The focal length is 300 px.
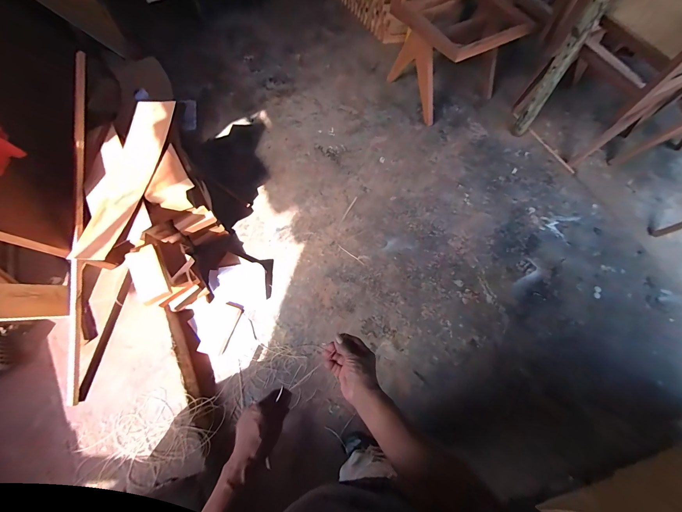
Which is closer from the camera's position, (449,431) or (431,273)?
(449,431)

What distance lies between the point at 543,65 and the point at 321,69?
121.7cm

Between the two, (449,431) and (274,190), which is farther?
(274,190)

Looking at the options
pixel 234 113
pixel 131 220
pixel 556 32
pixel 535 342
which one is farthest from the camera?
pixel 234 113

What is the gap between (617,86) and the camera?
5.294 ft

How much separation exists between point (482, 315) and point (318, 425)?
0.82 meters

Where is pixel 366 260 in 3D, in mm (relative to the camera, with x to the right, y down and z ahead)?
(119, 21, 1424)

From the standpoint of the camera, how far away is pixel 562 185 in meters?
1.52

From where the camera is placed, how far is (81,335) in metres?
1.21

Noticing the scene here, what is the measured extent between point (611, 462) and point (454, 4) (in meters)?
2.21

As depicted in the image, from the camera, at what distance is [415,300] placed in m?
1.35

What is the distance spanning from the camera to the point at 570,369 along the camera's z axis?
3.805 ft

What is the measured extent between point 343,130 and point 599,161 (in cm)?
140.3

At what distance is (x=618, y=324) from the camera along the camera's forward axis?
1.19m

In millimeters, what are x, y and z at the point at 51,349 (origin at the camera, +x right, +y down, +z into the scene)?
(-1231, 398, 1279)

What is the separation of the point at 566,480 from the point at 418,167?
1.44 m

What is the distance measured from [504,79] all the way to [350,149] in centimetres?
99.6

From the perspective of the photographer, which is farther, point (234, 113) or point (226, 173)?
point (234, 113)

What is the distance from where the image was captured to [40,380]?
1301mm

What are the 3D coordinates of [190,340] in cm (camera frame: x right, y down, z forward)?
(-65.3, 36.8, 130.8)

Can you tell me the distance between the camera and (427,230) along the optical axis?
1.47 m

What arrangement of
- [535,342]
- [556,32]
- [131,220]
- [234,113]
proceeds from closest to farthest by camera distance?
[131,220] → [535,342] → [556,32] → [234,113]

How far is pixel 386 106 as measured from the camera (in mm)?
1752
